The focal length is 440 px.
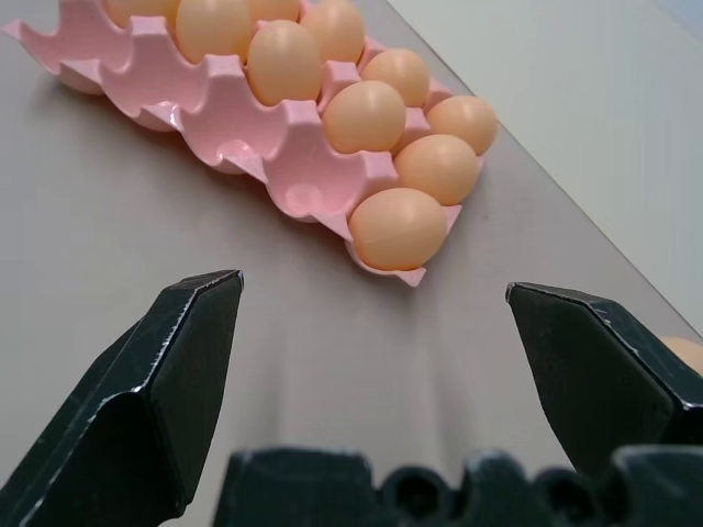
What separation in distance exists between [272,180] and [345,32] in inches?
4.40

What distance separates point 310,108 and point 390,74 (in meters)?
0.057

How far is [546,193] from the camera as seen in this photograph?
0.959 feet

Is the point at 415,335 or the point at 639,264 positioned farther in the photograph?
the point at 639,264

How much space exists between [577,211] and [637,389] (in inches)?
10.28

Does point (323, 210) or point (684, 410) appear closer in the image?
point (684, 410)

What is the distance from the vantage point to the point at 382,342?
20.1cm

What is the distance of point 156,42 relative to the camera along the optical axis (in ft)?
0.710

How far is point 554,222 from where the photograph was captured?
279 mm

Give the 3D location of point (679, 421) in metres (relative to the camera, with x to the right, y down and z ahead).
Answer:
(0.045, 0.021, 0.058)

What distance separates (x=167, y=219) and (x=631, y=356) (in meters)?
0.191

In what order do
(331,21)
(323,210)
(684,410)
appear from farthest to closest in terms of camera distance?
1. (331,21)
2. (323,210)
3. (684,410)

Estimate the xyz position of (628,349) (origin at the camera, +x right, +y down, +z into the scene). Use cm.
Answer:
(4.2, 1.3, 6.5)

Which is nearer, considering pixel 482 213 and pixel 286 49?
pixel 286 49

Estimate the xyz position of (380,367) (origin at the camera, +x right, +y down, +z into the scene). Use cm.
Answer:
(1.5, 4.7, 19.4)

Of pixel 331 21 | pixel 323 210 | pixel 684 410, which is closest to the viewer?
pixel 684 410

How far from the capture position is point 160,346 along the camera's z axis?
6.2 centimetres

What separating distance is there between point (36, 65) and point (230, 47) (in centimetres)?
10.5

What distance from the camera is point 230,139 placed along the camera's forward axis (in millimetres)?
217

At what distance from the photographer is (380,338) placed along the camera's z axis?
0.202 metres

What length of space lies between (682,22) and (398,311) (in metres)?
0.601

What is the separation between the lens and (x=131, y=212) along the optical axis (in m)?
0.200

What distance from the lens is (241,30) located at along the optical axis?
0.224 meters
